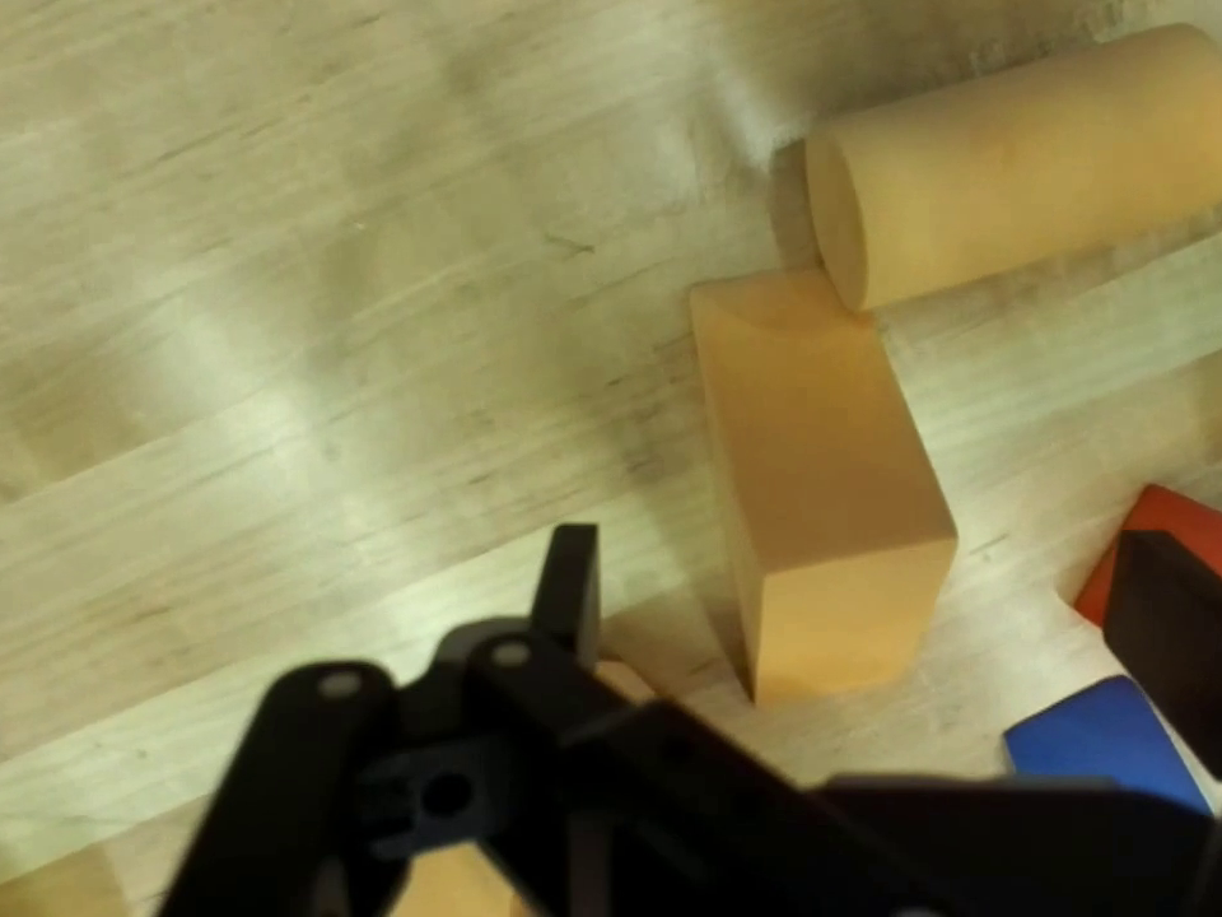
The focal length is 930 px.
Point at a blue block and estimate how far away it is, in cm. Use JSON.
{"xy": [1095, 736], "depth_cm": 23.0}
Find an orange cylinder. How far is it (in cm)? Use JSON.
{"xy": [1021, 167], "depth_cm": 17.0}
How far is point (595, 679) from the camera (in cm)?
11.0
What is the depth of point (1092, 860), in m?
0.085
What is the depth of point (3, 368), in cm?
19.4
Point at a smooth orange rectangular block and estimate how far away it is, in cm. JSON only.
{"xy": [840, 530], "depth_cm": 17.1}
